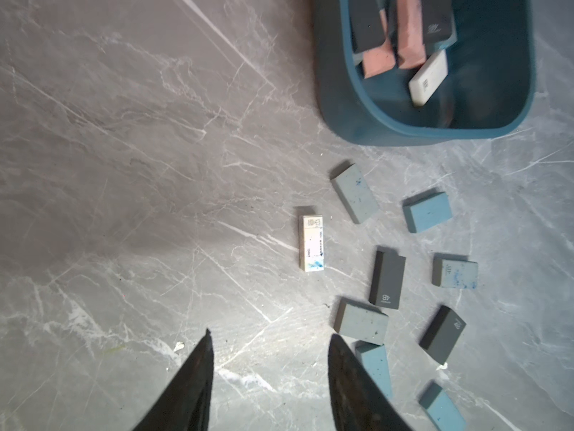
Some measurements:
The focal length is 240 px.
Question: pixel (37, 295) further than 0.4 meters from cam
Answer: No.

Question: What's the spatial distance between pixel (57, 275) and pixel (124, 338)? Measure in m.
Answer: Straight line: 0.060 meters.

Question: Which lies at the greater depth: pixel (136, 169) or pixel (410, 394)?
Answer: It would be pixel (410, 394).

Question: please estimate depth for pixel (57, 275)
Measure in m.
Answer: Somewhere near 0.154 meters.

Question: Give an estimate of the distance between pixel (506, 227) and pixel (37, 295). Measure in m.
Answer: About 0.424 meters apart.

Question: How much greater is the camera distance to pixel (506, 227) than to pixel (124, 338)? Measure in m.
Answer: My estimate is 0.111 meters.

